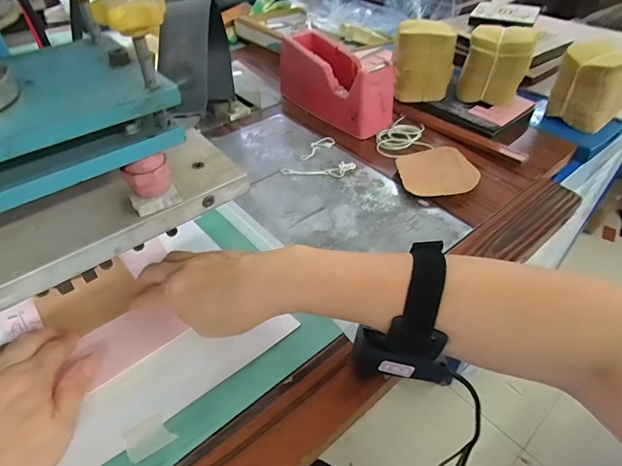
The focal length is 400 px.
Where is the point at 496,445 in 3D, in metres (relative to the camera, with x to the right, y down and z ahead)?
(0.462, 0.529, 1.004)

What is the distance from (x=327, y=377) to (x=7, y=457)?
204 mm

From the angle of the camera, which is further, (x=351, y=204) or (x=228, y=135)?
(x=228, y=135)

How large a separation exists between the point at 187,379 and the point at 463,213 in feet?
1.115

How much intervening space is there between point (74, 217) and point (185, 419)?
0.553 ft

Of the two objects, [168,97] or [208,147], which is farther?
[208,147]

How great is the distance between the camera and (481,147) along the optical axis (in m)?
0.547

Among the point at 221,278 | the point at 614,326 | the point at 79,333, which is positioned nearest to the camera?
the point at 614,326

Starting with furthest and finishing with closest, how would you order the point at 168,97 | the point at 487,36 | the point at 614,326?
the point at 487,36 → the point at 168,97 → the point at 614,326

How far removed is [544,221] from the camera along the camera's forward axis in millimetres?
454

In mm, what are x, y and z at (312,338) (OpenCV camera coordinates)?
(1, 89, 338)

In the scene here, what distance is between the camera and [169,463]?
0.276 metres

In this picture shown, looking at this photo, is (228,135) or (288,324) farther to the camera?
(228,135)

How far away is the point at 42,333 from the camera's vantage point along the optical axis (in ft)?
1.004

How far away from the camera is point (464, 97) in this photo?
59.4 centimetres

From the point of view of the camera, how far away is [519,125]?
1.990 feet

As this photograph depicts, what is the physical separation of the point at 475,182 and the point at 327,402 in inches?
12.81

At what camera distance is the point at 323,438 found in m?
0.292

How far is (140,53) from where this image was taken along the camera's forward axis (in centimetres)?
23.9

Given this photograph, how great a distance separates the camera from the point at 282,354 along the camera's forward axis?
13.10 inches

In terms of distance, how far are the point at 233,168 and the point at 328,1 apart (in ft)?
2.129

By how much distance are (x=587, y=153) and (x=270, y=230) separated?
0.464m

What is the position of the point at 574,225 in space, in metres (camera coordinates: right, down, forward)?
(0.735, -0.019, 1.125)
